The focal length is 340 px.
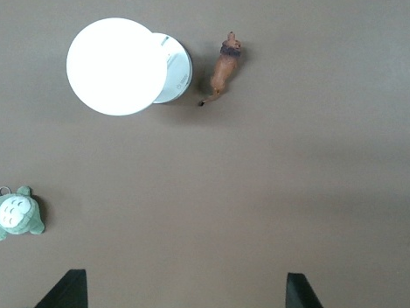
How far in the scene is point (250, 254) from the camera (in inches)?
26.08

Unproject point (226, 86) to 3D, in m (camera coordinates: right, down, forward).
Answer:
(0.039, -0.120, 0.614)

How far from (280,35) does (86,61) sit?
347 mm

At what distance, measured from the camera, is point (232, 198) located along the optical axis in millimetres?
647

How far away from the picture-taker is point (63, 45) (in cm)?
62.6

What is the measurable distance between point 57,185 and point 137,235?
18.8 cm

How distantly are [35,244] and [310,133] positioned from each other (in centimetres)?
59.5

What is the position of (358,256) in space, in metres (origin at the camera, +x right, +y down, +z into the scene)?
(0.297, 0.198, 0.646)

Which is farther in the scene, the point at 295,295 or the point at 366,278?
the point at 366,278

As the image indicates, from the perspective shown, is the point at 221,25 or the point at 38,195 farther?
the point at 38,195

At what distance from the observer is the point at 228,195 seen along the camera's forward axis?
0.65 metres

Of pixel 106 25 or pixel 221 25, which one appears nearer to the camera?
pixel 106 25

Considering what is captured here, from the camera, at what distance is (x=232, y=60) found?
0.54 m

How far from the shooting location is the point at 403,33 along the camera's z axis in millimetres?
575

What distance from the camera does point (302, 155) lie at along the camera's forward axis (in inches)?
24.51

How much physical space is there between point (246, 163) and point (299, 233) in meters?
0.17

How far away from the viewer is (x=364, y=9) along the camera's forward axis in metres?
0.57
